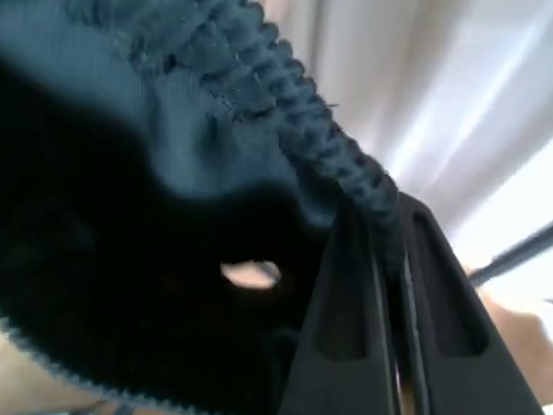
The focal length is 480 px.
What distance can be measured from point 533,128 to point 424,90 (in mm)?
170

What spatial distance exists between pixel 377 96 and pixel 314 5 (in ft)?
0.71

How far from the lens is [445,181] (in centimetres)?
96.6

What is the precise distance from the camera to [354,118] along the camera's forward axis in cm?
94.2

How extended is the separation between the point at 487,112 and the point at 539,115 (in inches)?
4.62

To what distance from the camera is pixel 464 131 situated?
0.81 metres

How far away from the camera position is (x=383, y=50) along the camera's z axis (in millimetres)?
748

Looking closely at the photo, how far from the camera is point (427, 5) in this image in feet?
2.06

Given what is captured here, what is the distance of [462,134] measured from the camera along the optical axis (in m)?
0.82

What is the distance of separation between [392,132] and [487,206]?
22.4 cm

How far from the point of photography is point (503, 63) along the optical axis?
641mm

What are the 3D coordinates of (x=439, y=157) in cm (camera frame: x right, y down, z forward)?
(32.1, -9.8, 90.6)

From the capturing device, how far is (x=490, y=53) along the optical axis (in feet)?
2.05

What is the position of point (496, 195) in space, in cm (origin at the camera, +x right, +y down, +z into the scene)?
(39.3, -2.2, 80.5)

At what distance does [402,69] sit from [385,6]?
0.13 meters

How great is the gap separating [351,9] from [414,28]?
96mm

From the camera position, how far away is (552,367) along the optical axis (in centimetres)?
106.8

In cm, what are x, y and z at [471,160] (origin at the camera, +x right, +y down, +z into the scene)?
(36.0, -8.7, 84.1)
